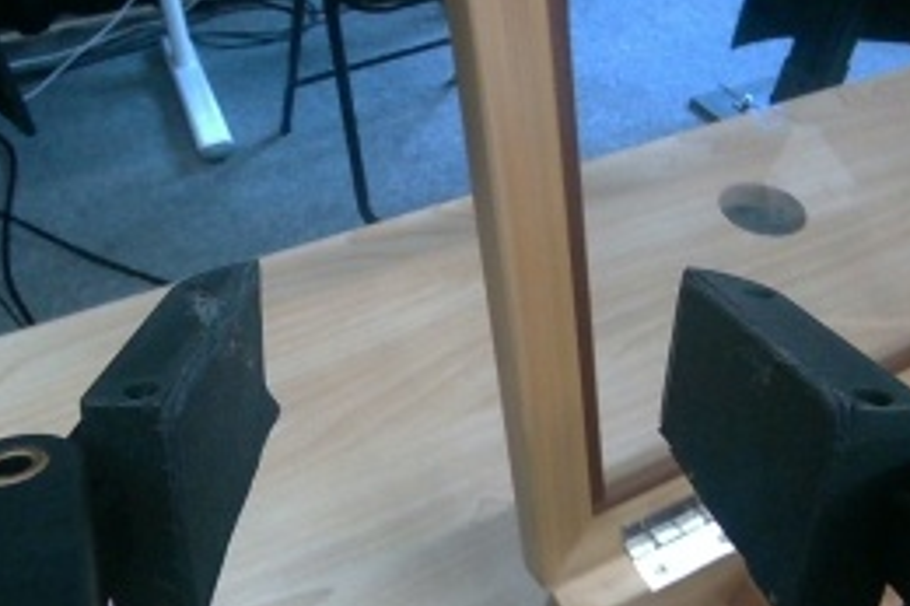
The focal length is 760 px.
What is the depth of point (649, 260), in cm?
19.8
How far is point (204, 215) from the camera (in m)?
1.379
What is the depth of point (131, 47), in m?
1.786
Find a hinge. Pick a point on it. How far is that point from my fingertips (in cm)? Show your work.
Where the fingertips would meet: pixel (463, 348), depth ~ 11.4 cm
Hinge: pixel (673, 541), depth ~ 22.9 cm
Forward = object depth - fingertip depth = 22.9 - 11.4 = 11.5 cm
Right of the fingertips ~ 7.3 cm
Down from the fingertips ~ 6.6 cm
Distance = sqrt(forward**2 + right**2 + down**2) = sqrt(11.5**2 + 7.3**2 + 6.6**2) = 15.1 cm
